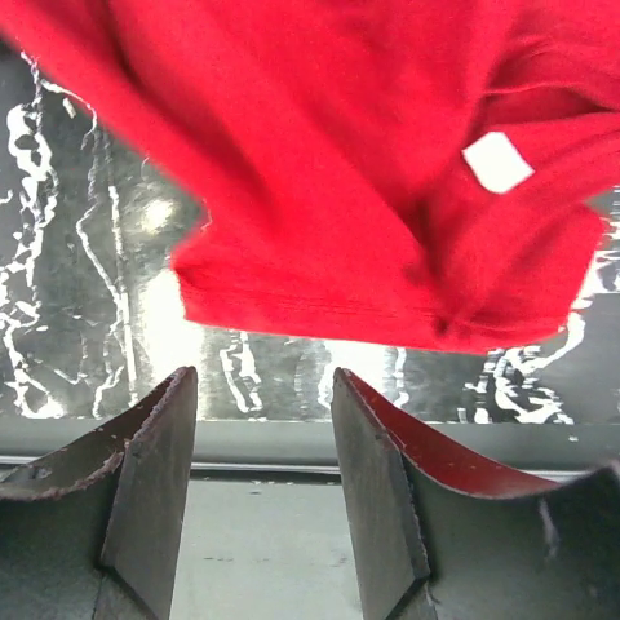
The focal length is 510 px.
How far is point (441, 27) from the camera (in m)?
0.240
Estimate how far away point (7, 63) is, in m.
0.297
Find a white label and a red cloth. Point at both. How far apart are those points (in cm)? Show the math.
White label: pixel (494, 160), depth ≈ 23.7 cm
Red cloth: pixel (317, 119), depth ≈ 25.5 cm
Gap across the image ≈ 8.6 cm
Depth gap = 25.5 − 23.7 = 1.8 cm
Distance = √(gap across the image² + depth gap²) = √(8.6² + 1.8²) = 8.8 cm
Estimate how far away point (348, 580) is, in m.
0.344
